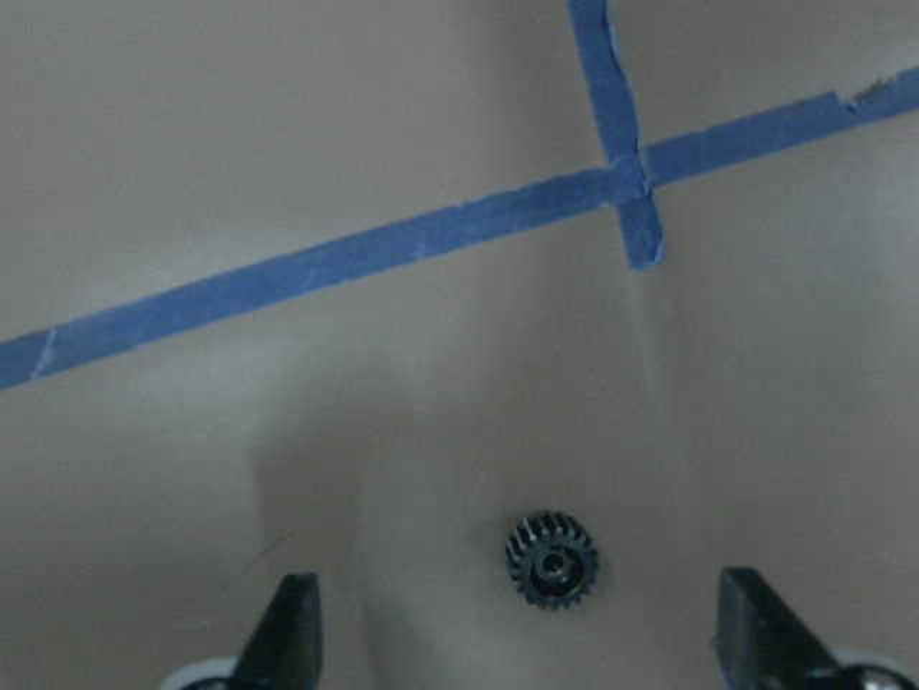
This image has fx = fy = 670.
**Question:** Where do I need to move, side to side and up and down, to be pointing at the small black bearing gear located at (552, 561), in m? Roughly is fine. Digits only. Positive means left and down.
**Answer:** [-0.01, +0.00]

**Question:** From the camera, how far is the small black bearing gear located at (552, 561), in m? Roughly is fine. Digits only.
**Answer:** 0.17

